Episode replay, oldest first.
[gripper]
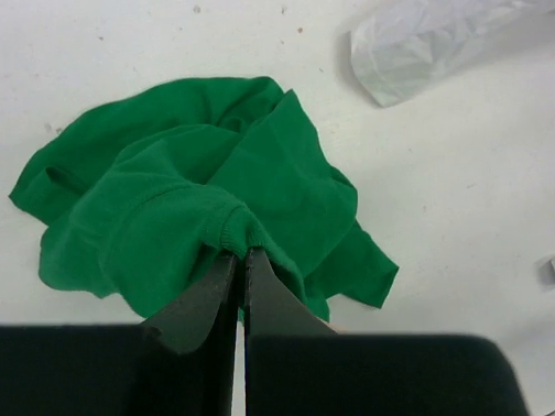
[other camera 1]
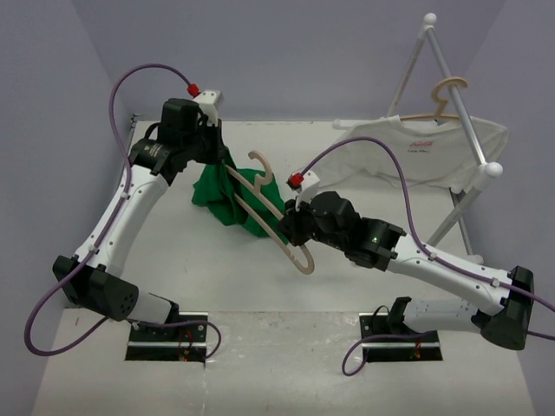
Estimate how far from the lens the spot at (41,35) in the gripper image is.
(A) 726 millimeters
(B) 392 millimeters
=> B
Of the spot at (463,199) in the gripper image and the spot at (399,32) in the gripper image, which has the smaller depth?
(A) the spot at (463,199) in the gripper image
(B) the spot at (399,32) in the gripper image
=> B
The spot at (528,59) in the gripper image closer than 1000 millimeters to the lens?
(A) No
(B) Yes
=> B
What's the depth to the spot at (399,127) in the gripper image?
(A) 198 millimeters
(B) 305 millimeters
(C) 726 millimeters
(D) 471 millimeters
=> D
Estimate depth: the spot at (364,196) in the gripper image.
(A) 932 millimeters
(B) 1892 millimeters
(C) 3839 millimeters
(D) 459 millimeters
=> D
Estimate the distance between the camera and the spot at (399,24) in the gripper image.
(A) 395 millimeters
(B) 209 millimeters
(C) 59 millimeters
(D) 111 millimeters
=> A
